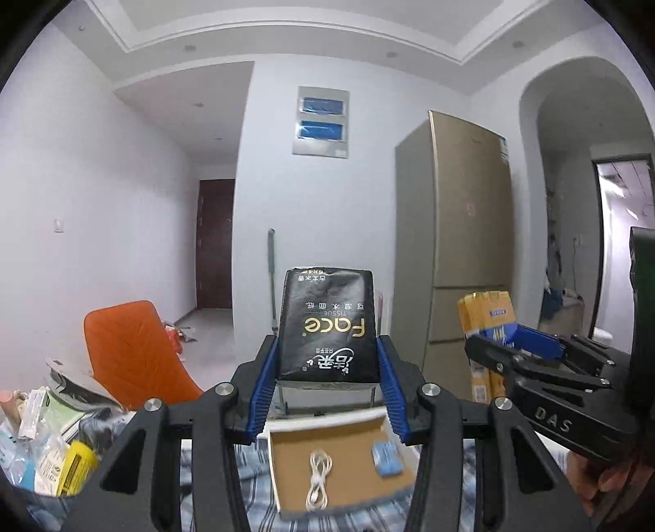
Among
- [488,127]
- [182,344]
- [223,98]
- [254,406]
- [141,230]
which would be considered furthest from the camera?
[182,344]

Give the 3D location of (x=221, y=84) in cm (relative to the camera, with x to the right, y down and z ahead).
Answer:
(-85.8, -156.1, 146.5)

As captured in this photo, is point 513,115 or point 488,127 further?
point 488,127

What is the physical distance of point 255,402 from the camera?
7.1cm

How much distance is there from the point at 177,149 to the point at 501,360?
148.02 inches

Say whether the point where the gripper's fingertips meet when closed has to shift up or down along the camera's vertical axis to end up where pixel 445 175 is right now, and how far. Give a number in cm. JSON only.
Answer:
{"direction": "up", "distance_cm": 47.7}

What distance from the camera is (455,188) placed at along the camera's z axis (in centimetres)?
96.6

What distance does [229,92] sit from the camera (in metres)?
1.62

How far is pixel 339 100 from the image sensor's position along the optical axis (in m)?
1.32

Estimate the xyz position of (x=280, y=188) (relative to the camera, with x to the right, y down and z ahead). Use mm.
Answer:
(-267, -499, 1350)

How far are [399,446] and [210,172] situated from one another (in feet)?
14.34

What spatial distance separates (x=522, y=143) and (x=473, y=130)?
22.27 inches

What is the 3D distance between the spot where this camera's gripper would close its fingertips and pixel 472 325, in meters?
0.11

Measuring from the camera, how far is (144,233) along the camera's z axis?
217.3 centimetres

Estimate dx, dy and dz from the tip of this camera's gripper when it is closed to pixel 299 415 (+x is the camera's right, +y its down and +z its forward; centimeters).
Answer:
(-18.7, 90.3, 137.2)

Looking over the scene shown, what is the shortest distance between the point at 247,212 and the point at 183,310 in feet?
8.91

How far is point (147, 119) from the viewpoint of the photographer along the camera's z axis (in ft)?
5.72

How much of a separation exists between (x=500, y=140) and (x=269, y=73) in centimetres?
147.3

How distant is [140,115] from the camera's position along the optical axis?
1.59 meters

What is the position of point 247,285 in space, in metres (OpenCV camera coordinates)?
(-0.455, 0.055, 1.380)

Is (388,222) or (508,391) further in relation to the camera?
(388,222)

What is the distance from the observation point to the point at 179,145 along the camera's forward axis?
269.1 cm

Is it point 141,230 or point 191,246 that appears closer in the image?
point 141,230

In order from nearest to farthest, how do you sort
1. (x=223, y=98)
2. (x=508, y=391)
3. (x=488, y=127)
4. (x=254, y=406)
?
(x=254, y=406) → (x=508, y=391) → (x=488, y=127) → (x=223, y=98)

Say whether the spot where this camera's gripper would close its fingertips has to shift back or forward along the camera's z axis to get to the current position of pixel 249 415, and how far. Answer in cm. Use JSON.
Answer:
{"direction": "back", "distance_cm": 6.4}

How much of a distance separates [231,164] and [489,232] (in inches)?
153.24

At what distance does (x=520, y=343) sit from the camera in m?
0.16
